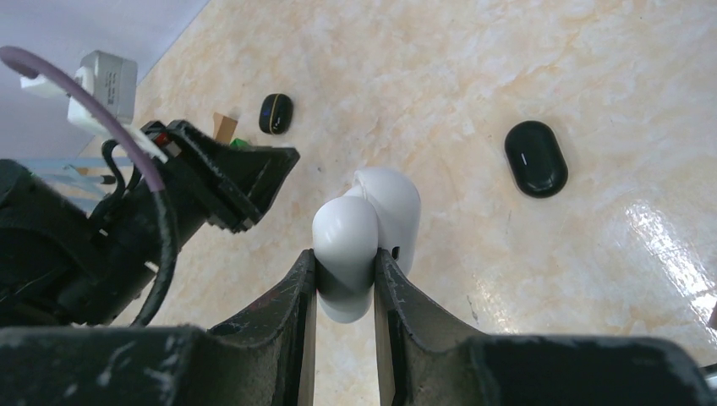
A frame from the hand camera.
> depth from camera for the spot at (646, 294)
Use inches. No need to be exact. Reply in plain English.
The spot at (646, 294) is at a depth of 10 inches.
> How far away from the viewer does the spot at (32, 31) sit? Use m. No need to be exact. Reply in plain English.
Along the camera's viewing axis, the spot at (32, 31) is 0.59 metres out.
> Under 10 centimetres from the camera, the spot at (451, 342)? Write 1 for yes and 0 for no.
1
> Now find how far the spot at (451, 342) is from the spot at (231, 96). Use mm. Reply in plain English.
As the crow flies, the spot at (231, 96) to the spot at (451, 342) is 559 millimetres.
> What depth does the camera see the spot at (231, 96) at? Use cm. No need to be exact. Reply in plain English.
Measured from the camera, the spot at (231, 96) is 55 centimetres away.
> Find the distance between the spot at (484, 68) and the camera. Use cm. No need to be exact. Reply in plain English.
In camera coordinates, the spot at (484, 68) has a depth of 35 centimetres.
